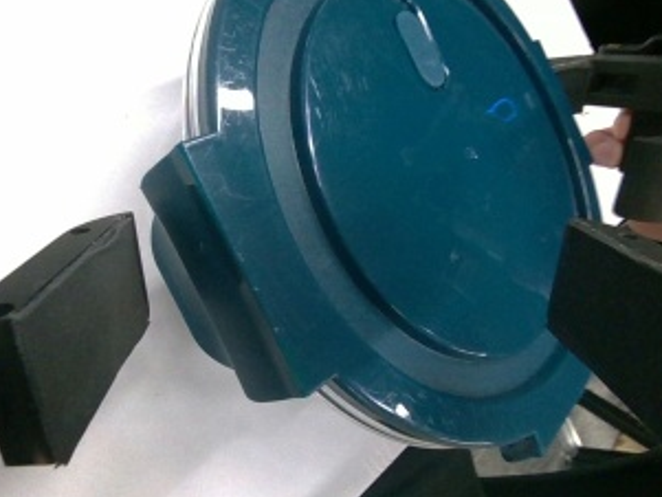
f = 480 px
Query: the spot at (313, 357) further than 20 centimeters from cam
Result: no
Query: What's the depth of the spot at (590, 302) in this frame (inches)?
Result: 3.4
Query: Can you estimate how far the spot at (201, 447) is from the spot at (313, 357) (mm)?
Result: 74
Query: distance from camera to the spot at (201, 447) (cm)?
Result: 13.9
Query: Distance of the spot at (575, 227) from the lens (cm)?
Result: 9.2
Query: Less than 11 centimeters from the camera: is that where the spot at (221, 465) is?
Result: no
